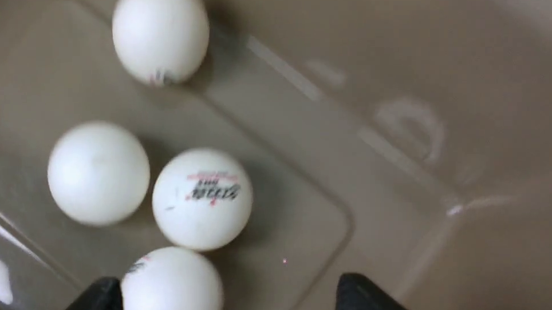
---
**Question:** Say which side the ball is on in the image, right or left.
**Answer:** left

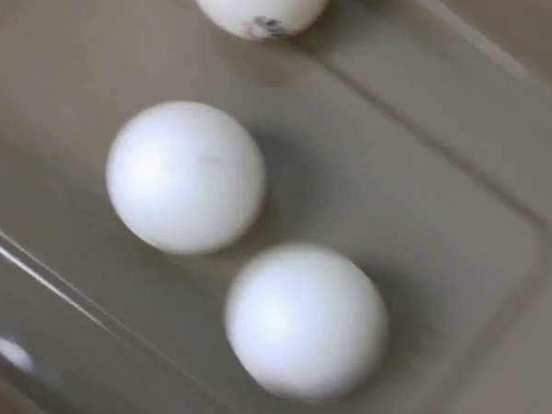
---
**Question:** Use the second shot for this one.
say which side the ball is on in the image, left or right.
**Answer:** left

